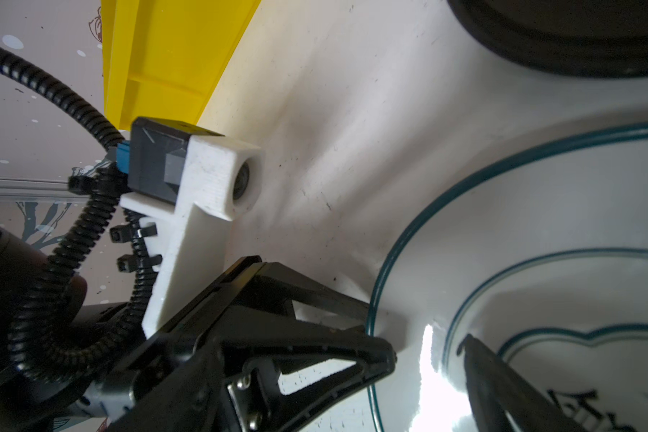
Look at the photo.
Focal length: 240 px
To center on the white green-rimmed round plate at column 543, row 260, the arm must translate right.
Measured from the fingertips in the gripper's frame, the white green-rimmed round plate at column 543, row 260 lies 7.4 cm to the right, 3.3 cm up and 1.2 cm forward.
